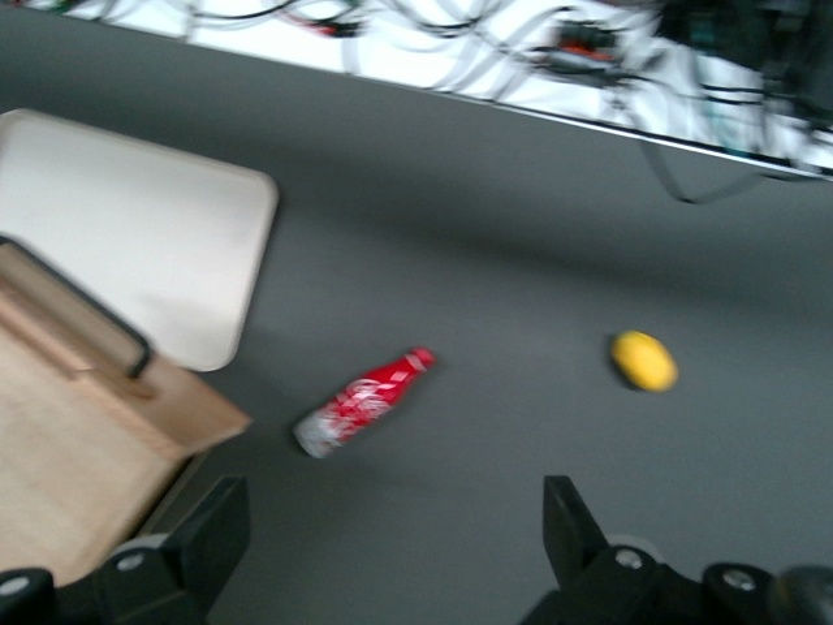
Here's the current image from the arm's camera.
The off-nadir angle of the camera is 1 deg.
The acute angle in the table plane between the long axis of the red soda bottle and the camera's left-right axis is 36 deg.
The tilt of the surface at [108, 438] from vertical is 80 deg.
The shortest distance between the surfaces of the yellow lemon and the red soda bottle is 0.231 metres.
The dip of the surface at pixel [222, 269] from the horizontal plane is 0 deg.
